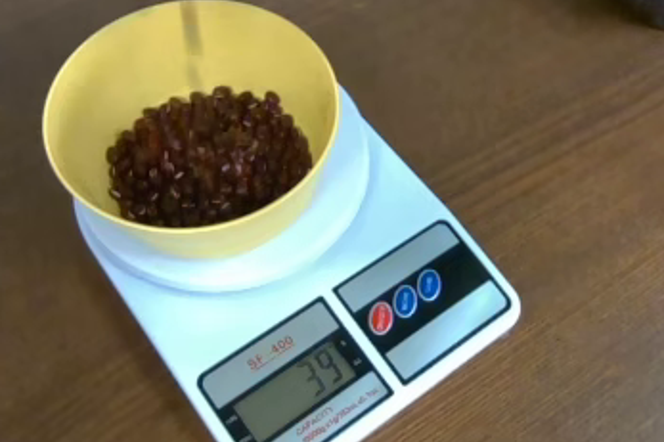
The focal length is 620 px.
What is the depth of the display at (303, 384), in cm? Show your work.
Physical size ≈ 5.2 cm
Opposite edges: (245, 425), (343, 357)
Size in pixels = √((343 − 245)² + (425 − 357)²) = 119 px
Depth = focal length × physical size / size in pixels = 620 × 5.2 / 119 = 27.1 cm
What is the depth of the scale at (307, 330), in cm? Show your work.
Physical size ≈ 15.1 cm
Opposite edges: (165, 360), (426, 186)
Size in pixels = √((426 − 165)² + (360 − 186)²) = 314 px
Depth = focal length × physical size / size in pixels = 620 × 15.1 / 314 = 29.8 cm
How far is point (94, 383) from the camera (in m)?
0.290
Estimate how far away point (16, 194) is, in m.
0.331
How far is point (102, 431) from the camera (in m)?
0.281
